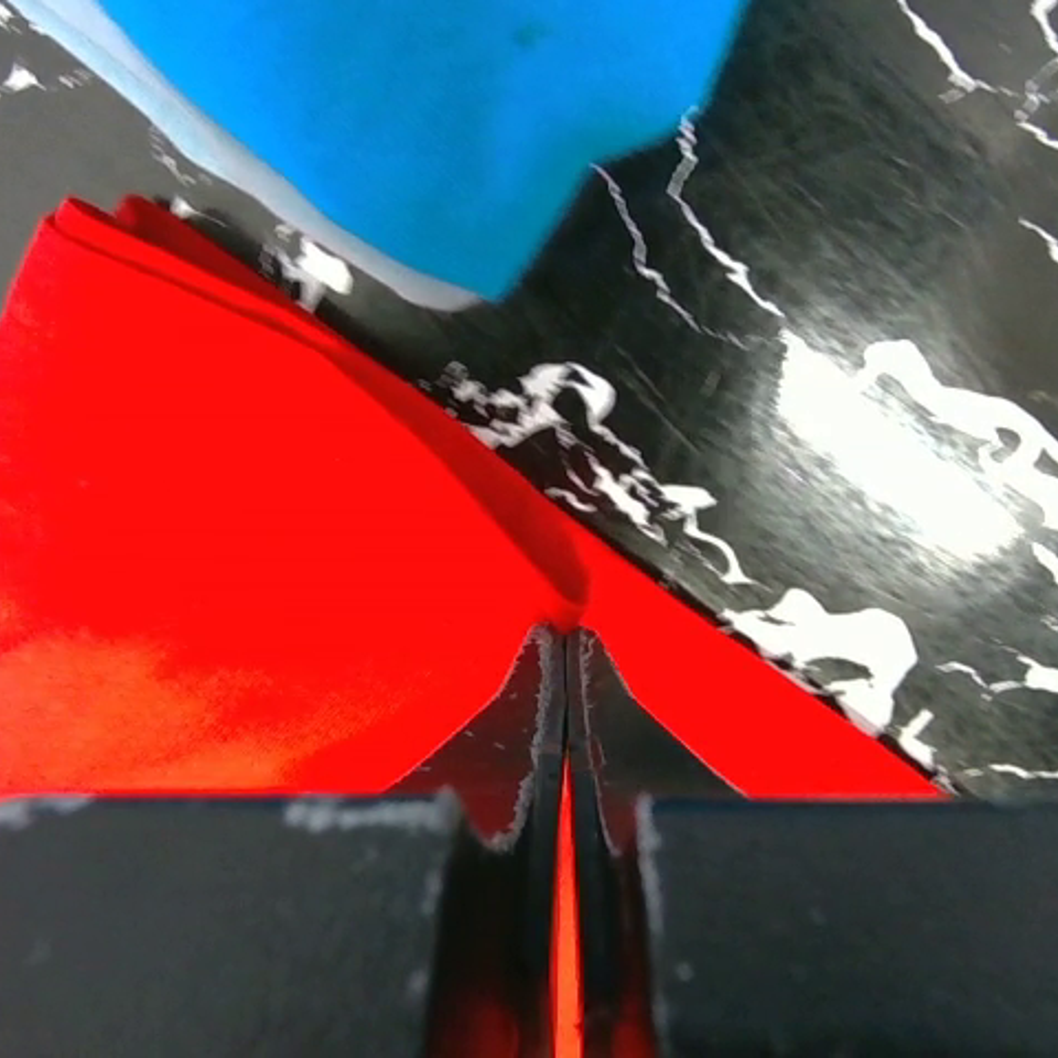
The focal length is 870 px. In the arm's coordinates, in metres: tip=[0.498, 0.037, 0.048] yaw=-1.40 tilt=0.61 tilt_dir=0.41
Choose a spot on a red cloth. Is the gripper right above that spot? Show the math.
Red cloth: pixel (230, 567)
Spot straight below the gripper: (592, 588)
Gap right in the image ≈ -0.079 m
Gap up in the image ≈ 0.002 m
Image right, in the arm's axes = (cos(yaw), sin(yaw)) = (cos(-1.40), sin(-1.40)) = (0.170, -0.985)
Image up, in the arm's axes = (-sin(yaw), cos(yaw)) = (0.985, 0.170)
Move = gap right · image right + gap up · image up = -0.079 · (0.170, -0.985) + 0.002 · (0.985, 0.170) = (-0.011, 0.078) m
Goal = tip + move = (0.498, 0.037) + (-0.011, 0.078) = (0.487, 0.115) m
Distance to move = √((-0.011)² + 0.078²) = 0.079 m
Lined up (within 0.02 m)? 0.079 ≥ 0.02, so no
